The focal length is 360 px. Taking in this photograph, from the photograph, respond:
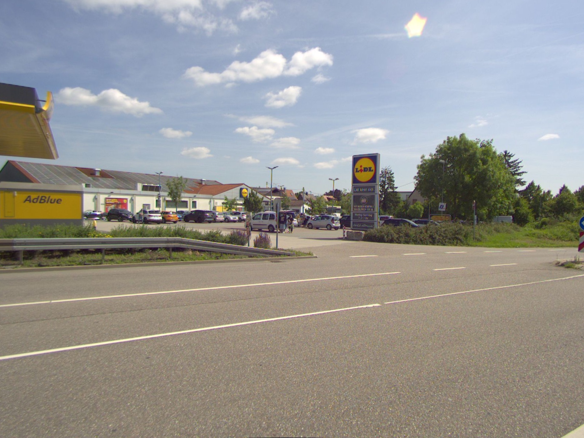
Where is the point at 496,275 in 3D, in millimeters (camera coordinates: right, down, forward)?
(5647, 1487, 9992)

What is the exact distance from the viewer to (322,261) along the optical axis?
475 inches

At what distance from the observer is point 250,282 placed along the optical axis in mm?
8277

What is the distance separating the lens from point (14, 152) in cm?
2614

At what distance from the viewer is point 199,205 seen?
67984 mm

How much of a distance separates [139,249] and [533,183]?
90.3 metres

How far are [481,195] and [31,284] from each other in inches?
1197

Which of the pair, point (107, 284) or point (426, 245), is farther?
point (426, 245)

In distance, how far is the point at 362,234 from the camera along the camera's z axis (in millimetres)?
24334

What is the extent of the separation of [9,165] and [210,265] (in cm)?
6559

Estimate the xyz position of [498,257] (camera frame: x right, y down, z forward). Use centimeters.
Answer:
(830, 150, 1451)

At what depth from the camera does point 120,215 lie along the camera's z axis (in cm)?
4391

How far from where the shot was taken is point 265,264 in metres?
11.4

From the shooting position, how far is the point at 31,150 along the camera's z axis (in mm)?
24809

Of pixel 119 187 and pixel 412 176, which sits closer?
pixel 412 176

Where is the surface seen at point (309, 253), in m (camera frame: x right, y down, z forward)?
(0.70, 1.30, 14.24)

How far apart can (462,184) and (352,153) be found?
381 inches

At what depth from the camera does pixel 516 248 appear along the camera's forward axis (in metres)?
19.8

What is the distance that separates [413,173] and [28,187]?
2757 cm

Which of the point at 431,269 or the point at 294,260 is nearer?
the point at 431,269

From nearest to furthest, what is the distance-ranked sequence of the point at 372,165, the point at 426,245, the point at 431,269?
the point at 431,269
the point at 426,245
the point at 372,165

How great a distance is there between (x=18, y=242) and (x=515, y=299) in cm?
1207

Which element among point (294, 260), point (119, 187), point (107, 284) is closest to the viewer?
point (107, 284)
